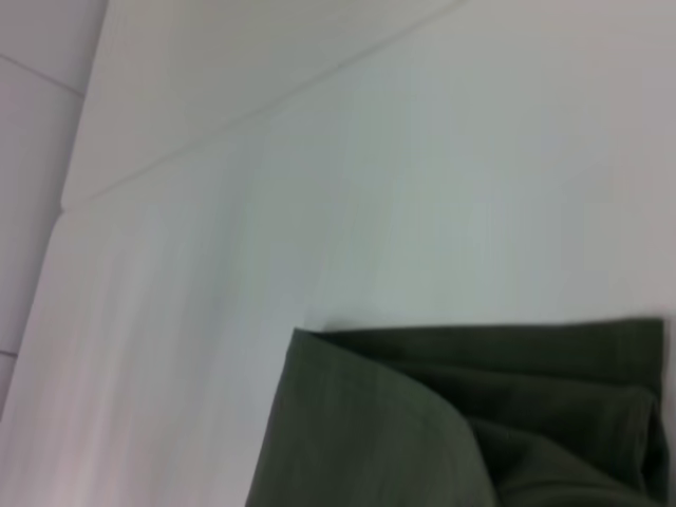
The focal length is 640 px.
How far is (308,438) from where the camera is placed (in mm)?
389

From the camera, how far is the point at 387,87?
1.440ft

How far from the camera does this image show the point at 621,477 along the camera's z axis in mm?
251

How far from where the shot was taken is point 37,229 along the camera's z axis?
0.919 metres

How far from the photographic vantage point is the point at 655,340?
26.0 centimetres

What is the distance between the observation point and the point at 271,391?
0.432 meters

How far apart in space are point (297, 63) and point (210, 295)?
20.5 cm

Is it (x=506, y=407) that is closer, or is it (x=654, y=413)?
(x=654, y=413)

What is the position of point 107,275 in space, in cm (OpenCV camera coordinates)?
(-26.0, 2.1, 70.7)

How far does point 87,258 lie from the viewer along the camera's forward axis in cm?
76.8

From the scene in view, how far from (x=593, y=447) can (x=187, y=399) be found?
32.8 centimetres

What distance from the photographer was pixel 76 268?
2.571 feet

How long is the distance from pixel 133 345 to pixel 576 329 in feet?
1.446

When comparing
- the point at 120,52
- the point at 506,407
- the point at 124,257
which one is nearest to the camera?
the point at 506,407

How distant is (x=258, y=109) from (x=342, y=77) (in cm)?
10.9

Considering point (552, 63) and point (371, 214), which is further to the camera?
point (371, 214)

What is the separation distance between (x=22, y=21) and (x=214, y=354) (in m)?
0.719

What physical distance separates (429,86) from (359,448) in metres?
0.225

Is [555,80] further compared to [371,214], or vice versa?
[371,214]

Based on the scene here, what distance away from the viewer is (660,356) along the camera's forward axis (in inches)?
10.12

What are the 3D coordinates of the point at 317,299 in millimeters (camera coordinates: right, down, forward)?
(-18, 29, 425)

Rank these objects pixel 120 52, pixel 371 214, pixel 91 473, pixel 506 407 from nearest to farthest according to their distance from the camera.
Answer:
pixel 506 407 → pixel 371 214 → pixel 91 473 → pixel 120 52

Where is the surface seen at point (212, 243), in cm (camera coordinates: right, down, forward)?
(-11.3, -1.1, 54.9)
